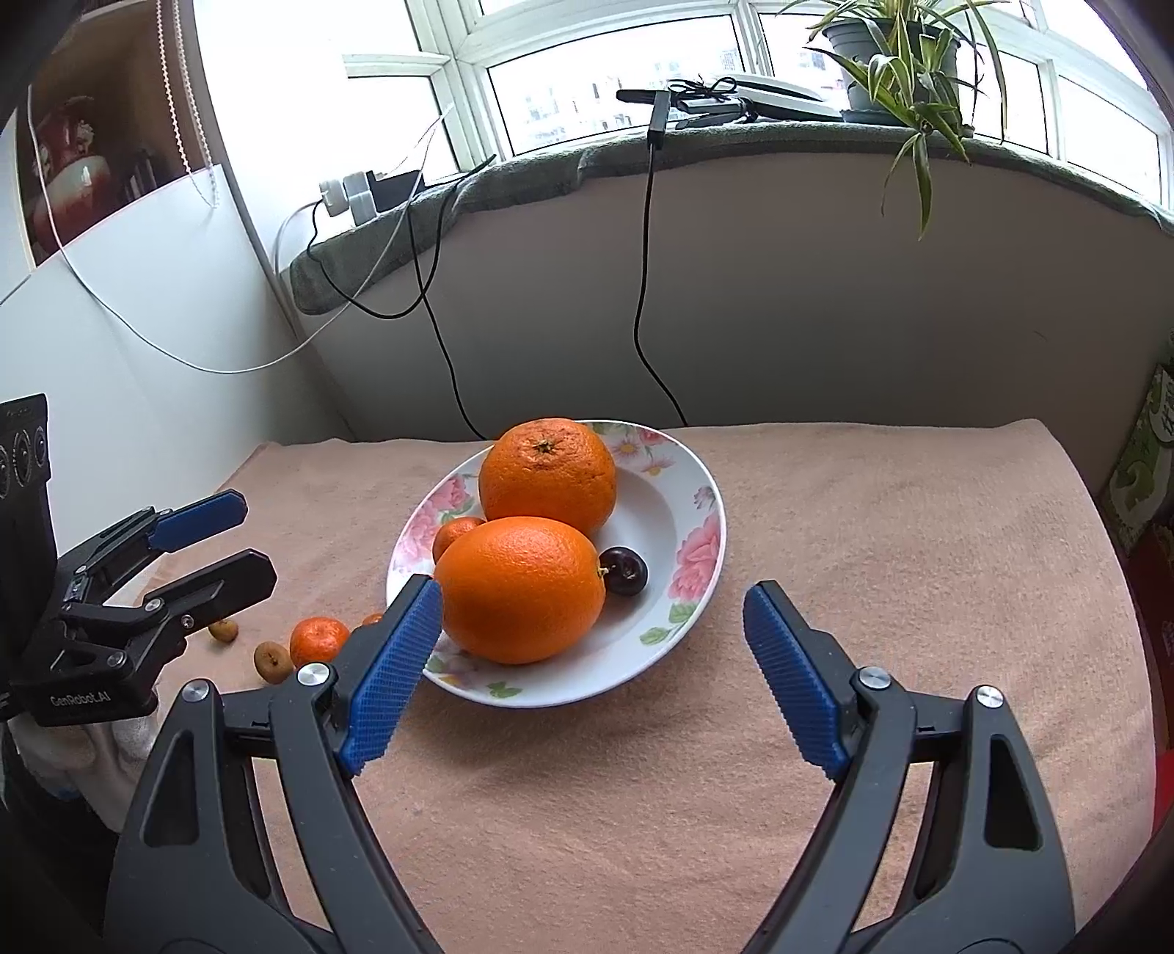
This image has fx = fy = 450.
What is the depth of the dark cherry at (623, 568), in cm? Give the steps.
Actual size ≈ 2.4 cm
Endpoints: (622, 546), (625, 597)
Size in pixels = sqrt((625 - 622)^2 + (597 - 546)^2) = 51 px
Depth = focal length * actual size / size in pixels = 450 * 2.4 / 51 = 21.2 cm
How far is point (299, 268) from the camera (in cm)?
44.7
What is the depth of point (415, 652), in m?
0.092
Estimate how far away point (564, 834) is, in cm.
13.2
